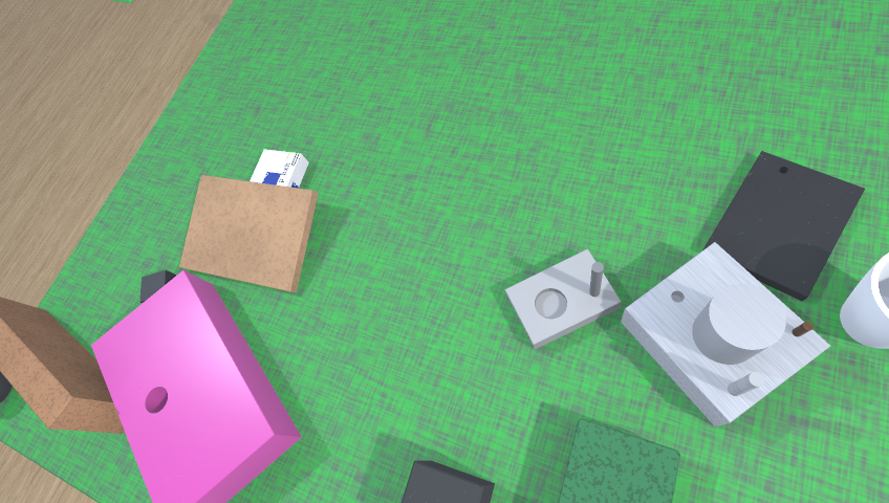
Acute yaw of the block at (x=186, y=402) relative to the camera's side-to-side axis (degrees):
51 degrees
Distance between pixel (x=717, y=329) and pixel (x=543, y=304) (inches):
5 in
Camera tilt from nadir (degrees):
27 degrees
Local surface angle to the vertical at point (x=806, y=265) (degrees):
90 degrees
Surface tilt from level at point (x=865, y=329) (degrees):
80 degrees
